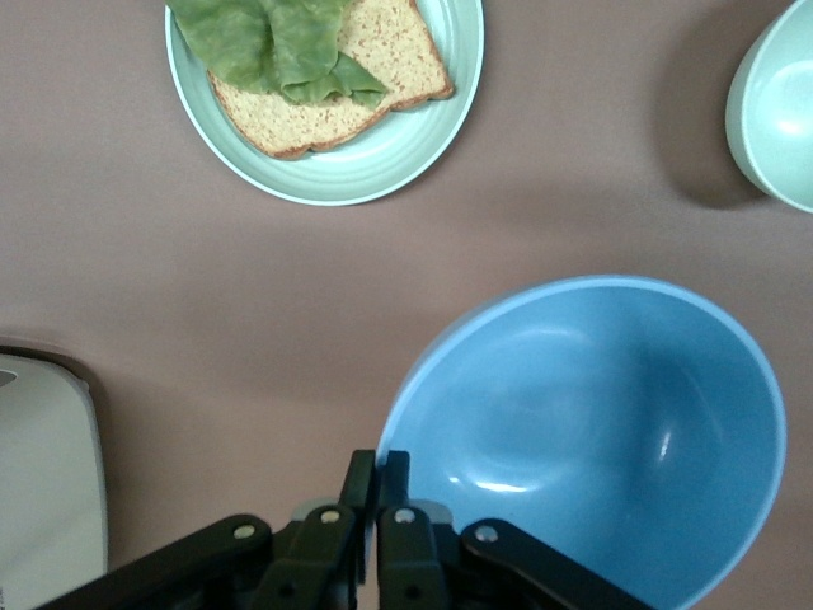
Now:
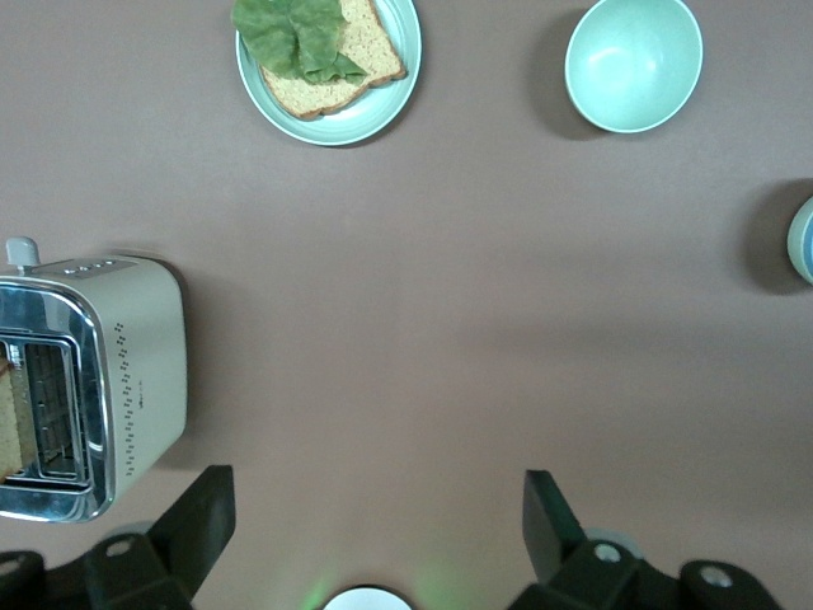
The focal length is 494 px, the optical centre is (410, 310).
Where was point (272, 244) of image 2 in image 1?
[231, 343]
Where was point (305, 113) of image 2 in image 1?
[283, 151]
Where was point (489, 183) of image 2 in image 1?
[573, 269]
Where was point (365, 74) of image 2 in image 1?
[384, 91]
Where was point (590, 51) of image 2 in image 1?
[767, 66]
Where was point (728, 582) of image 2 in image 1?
on the gripper
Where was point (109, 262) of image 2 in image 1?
out of view
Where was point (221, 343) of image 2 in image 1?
[158, 474]
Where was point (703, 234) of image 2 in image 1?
out of view
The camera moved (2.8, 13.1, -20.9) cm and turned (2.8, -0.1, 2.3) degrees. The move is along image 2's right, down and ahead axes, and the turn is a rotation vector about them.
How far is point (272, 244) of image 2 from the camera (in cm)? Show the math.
Match in image 1: (231, 343)
Lens distortion: small
Corrected for the turn = (231, 343) rotated by (-2.8, 0.1, -2.3) degrees = (233, 375)
Parallax in y = 375 - 244 = 131 px
Pixels from centre = 375 - 310 = 65 px
Depth = (focal length · move down - pixels from centre · move ahead) / parallax = (494 · 13.1 - 65 · (-20.9)) / 131 = (6471.4 - (-1358.5)) / 131 = 7829.9 / 131 = 59.8 cm
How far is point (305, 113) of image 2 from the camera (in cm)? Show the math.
Match in image 1: (283, 151)
Lens distortion: small
Corrected for the turn = (283, 151) rotated by (-2.8, 0.1, -2.3) degrees = (280, 182)
Parallax in y = 182 - 113 = 69 px
Pixels from centre = 182 - 310 = -128 px
Depth = (focal length · move down - pixels from centre · move ahead) / parallax = (494 · 13.1 - (-128) · (-20.9)) / 69 = (6471.4 - 2675.2) / 69 = 3796.2 / 69 = 55.0 cm
